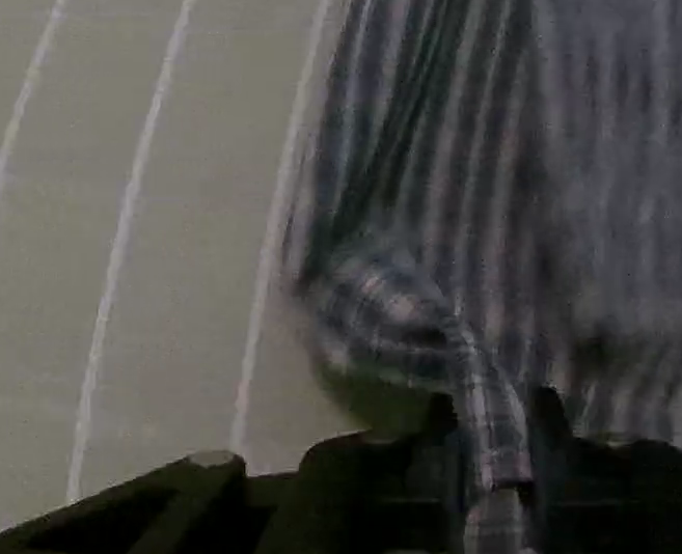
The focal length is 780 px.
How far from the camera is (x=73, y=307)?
19.0cm

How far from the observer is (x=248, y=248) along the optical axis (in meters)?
0.198

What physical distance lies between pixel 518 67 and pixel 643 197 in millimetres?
50

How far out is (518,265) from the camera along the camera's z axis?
19.3cm

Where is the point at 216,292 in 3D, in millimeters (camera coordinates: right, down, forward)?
(-32, 4, 195)

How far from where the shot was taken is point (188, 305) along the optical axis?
0.193 metres

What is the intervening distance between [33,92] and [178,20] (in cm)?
4.7

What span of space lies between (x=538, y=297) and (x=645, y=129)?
0.057m

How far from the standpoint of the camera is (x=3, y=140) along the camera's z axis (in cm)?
20.0

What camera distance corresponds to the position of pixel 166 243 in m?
0.197

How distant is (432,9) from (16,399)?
14.8cm

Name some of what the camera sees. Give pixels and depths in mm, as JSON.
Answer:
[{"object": "plaid shirt", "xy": [663, 7], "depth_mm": 208}]

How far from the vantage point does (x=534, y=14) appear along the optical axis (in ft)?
0.666

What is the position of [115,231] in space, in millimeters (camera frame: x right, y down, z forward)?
(-59, -11, 196)

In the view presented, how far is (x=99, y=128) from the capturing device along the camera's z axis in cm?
20.3
